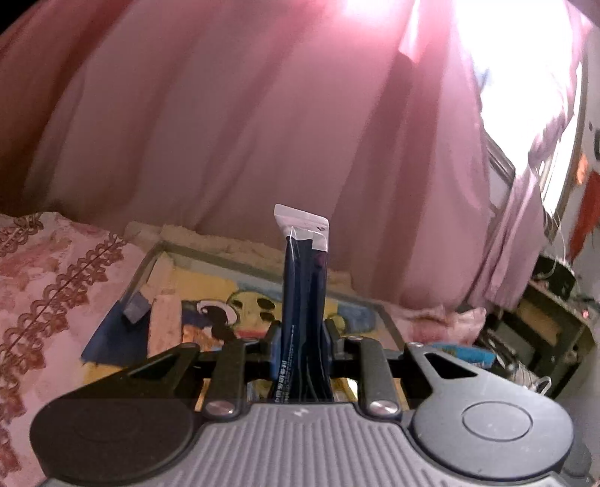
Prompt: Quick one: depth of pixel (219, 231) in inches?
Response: 20.4

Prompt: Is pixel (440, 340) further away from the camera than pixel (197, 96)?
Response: Yes.

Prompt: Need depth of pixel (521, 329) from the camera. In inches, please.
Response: 27.3

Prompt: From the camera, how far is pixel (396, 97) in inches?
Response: 19.1

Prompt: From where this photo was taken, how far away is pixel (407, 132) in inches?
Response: 20.1

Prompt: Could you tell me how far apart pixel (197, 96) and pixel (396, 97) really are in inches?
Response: 15.4

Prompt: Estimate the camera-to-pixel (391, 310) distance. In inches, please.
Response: 17.8

